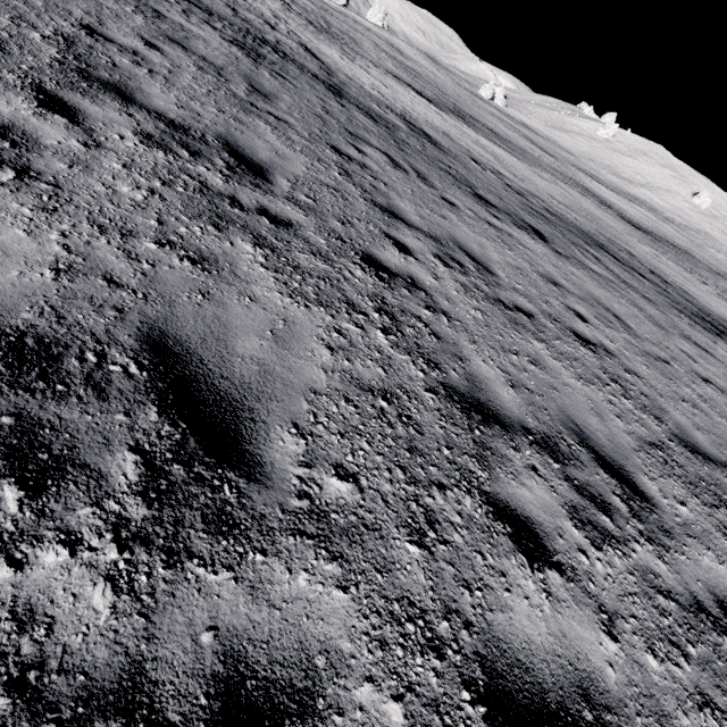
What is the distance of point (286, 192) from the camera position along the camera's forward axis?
4816 mm

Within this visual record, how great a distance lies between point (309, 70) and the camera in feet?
40.1

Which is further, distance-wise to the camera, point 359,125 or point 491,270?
point 359,125

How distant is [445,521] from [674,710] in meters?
1.78

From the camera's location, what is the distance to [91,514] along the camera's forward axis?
1.57 m

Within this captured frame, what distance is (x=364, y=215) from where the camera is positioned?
219 inches

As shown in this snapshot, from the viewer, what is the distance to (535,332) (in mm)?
5543

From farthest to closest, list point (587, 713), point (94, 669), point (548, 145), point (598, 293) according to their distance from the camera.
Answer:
1. point (548, 145)
2. point (598, 293)
3. point (587, 713)
4. point (94, 669)

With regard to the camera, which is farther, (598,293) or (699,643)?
(598,293)

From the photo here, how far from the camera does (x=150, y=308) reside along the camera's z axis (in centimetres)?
247

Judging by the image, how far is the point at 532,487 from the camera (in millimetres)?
3070

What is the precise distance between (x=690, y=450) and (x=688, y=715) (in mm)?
3938

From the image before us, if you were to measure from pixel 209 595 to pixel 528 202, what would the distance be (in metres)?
16.0

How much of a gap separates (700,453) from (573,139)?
289 ft

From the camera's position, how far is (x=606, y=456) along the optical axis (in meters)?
4.00

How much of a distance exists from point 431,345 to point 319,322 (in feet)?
4.24

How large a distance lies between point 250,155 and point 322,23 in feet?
113

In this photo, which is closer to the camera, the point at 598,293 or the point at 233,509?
the point at 233,509

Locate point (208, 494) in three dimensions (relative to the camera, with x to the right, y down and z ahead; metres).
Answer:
(-0.79, 0.66, 1.84)

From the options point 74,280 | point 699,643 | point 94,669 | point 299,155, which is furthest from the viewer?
point 299,155

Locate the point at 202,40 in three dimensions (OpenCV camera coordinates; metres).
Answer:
(-3.72, -7.47, 8.41)

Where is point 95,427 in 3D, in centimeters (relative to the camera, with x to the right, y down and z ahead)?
(-133, 32, 181)

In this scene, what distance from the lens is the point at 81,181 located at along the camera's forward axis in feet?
9.95
